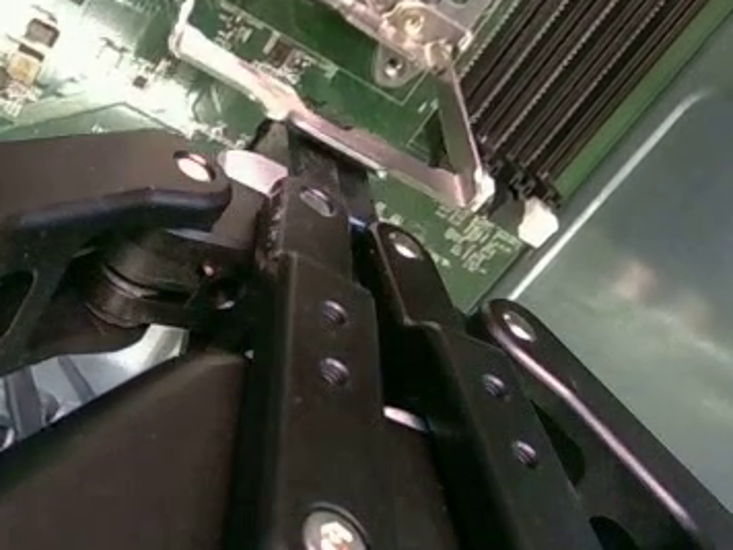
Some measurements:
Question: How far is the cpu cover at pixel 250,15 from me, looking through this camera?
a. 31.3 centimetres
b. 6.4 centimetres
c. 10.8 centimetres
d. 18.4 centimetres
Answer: d

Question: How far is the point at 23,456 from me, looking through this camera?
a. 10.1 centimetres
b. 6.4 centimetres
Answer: b

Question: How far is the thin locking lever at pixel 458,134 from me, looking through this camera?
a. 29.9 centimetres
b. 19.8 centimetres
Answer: b

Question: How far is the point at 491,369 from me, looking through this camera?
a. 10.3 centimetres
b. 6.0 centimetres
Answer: a

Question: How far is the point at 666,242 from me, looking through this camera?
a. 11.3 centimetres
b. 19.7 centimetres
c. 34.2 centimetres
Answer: b

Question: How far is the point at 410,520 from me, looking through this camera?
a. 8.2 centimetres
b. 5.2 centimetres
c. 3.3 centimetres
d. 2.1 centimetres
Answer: a

